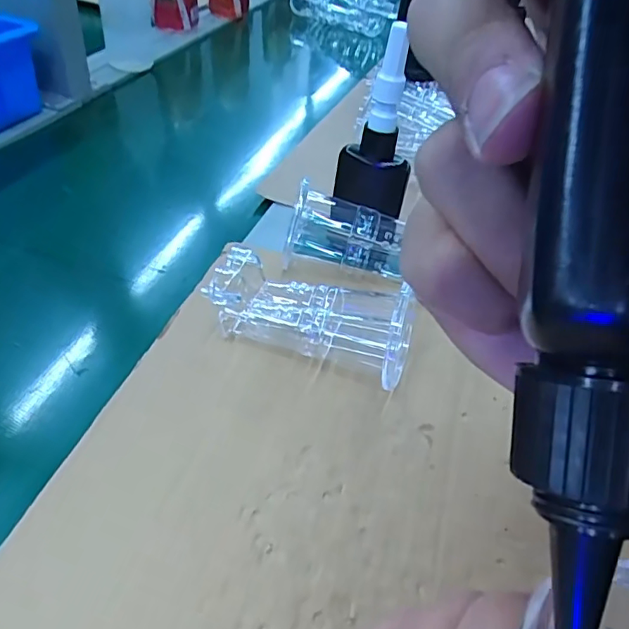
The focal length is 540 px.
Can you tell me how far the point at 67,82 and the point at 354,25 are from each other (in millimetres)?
544

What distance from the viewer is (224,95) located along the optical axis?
1.064 m

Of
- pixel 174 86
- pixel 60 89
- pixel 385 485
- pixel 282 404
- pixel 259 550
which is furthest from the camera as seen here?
pixel 174 86

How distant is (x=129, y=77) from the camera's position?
2.409ft

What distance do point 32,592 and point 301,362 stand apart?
193mm

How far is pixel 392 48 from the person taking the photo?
0.372 meters

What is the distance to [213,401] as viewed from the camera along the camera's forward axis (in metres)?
0.342

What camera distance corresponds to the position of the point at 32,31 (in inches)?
22.74

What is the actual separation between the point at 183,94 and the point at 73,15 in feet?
1.188

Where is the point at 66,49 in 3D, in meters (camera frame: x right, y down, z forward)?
(-0.286, -0.306, 0.623)

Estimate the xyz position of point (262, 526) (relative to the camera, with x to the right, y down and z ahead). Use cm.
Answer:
(-2.7, 11.1, 28.2)

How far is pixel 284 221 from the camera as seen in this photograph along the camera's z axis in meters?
0.507

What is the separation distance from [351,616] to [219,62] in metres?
1.001

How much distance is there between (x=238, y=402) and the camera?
0.344 m

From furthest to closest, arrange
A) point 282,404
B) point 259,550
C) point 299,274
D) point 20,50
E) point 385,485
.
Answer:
point 20,50 → point 299,274 → point 282,404 → point 385,485 → point 259,550

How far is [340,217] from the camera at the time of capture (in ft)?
1.394

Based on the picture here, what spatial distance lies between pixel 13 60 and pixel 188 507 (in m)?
0.516

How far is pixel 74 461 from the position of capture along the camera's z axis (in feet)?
0.973

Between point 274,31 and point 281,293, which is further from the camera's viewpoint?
point 274,31

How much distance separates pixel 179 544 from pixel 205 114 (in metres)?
0.927

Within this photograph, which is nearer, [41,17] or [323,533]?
[323,533]

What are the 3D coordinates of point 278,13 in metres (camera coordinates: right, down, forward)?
(-0.078, -0.652, 1.168)

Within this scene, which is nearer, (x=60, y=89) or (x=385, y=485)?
(x=385, y=485)
